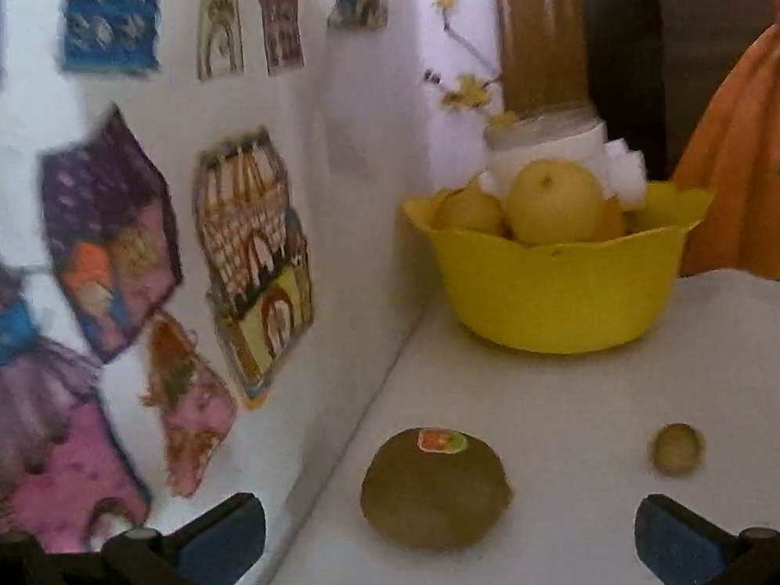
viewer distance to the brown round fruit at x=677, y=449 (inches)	10.9
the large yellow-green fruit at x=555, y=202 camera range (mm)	303
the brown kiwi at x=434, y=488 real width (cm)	6.6
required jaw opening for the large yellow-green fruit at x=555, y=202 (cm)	5.6
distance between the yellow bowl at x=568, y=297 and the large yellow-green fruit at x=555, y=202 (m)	0.067
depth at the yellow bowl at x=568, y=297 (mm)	348
